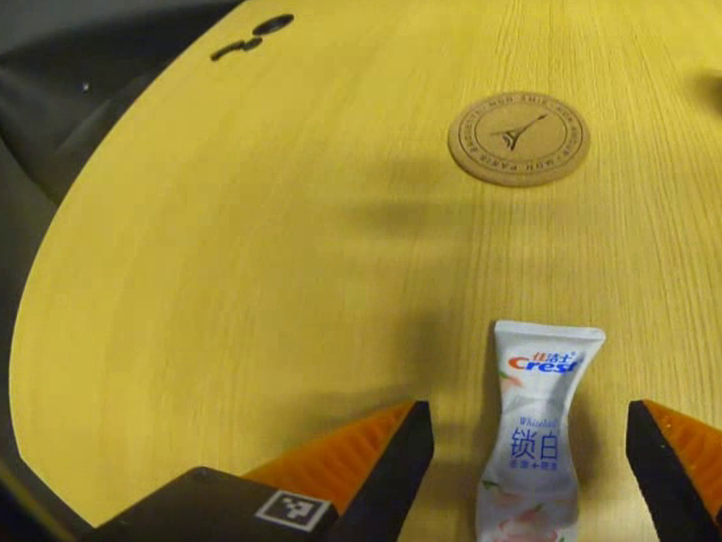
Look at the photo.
Q1. Please tell me the depth of the spot at (281, 50) as seen from the camera.
A: 0.587m B: 0.382m C: 0.900m D: 0.249m
A1. B

Q2. Please tell me the depth of the spot at (415, 311) as seen from the camera.
A: 0.199m B: 0.390m
A2. A

Q3. Please tell me the depth of the round cork coaster near (518, 137) as seen from the camera.
A: 0.141m B: 0.238m C: 0.083m
A3. B

Q4. Please tell me the depth of the wooden desktop near (245, 268) as seen from the camera.
A: 0.152m B: 0.243m
A4. B

Q5. Please tell me the depth of the white toothpaste tube near (527, 468) as seen from the camera.
A: 0.210m B: 0.133m C: 0.084m D: 0.053m
A5. B

Q6. Please tell me the depth of the spot at (681, 511) as seen from the camera.
A: 0.069m B: 0.037m
A6. A

Q7. Which is closest to the camera between the spot at (647, 128) and the spot at (525, 12)?
A: the spot at (647, 128) B: the spot at (525, 12)
A7. A

Q8. As seen in the photo, which lies farther from the camera: the spot at (576, 66) or the spot at (463, 209)?
A: the spot at (576, 66) B: the spot at (463, 209)
A8. A

